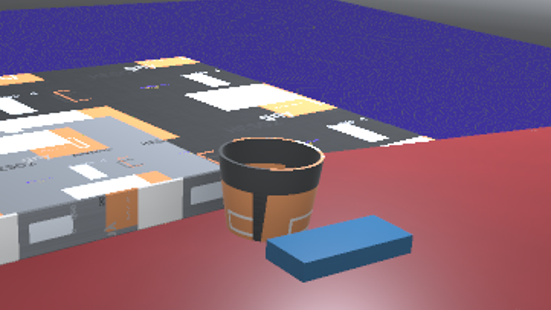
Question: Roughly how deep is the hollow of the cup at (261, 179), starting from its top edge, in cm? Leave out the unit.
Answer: 4.0

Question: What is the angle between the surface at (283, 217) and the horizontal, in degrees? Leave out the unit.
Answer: 81

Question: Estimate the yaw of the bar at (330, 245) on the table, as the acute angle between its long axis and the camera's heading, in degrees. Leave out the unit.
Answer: 53

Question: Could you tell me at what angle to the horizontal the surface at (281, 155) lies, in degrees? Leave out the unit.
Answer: 83

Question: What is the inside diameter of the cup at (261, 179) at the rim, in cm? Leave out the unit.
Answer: 5.3

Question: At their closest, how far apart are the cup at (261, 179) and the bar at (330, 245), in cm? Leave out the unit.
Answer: 1.0

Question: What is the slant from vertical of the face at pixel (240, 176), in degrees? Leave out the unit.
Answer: 7

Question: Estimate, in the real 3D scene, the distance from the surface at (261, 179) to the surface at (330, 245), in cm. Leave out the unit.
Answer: 4.8

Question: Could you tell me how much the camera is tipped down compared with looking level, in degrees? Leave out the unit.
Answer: 18

